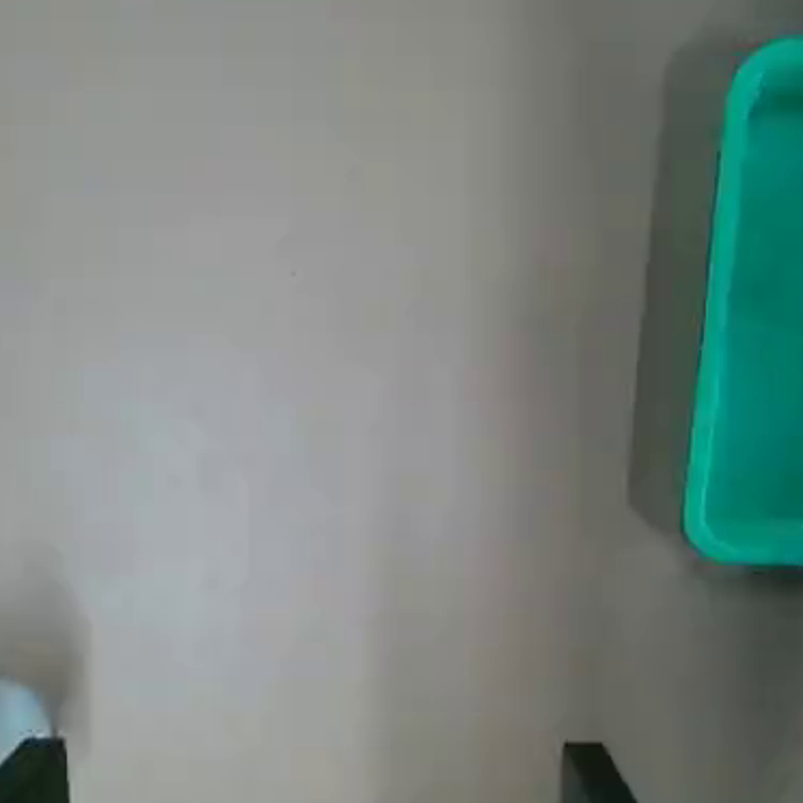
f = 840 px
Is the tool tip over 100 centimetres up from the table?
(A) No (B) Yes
(A) No
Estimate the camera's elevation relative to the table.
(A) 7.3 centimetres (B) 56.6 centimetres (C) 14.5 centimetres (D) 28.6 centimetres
(B) 56.6 centimetres
